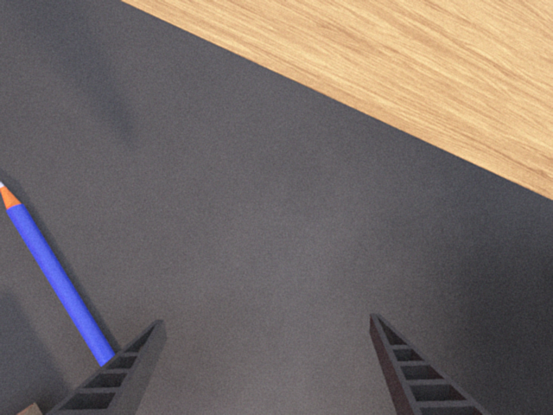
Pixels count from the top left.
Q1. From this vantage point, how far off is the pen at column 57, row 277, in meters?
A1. 0.195 m.

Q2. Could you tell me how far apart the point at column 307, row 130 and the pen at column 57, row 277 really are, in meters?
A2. 0.184 m.

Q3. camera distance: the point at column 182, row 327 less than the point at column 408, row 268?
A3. Yes.

